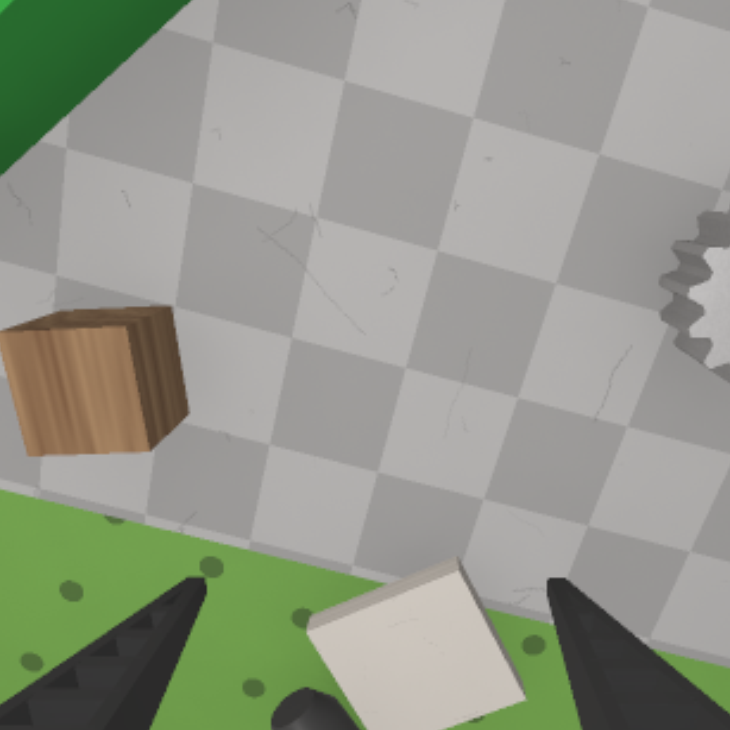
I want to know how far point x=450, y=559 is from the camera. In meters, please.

0.182 m.

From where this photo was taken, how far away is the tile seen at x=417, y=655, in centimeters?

18.2 cm.

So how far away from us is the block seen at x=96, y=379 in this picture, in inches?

5.9 in.

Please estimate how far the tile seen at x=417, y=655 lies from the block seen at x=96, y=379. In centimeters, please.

10.7 cm.

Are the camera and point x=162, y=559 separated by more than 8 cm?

Yes.

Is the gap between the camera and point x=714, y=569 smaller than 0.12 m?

No.

